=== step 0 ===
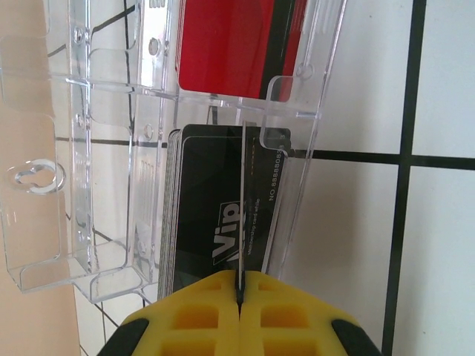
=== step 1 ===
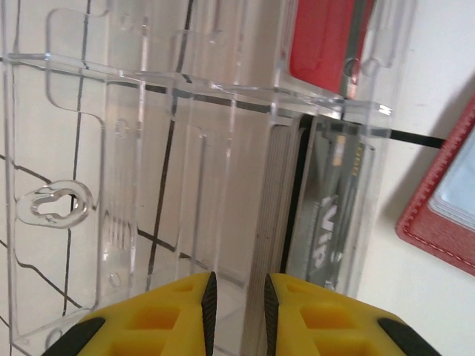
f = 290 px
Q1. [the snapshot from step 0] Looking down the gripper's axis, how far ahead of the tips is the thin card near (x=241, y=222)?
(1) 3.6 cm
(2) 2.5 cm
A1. 1

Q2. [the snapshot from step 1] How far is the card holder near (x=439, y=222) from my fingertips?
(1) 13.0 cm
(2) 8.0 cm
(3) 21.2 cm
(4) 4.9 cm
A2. 2

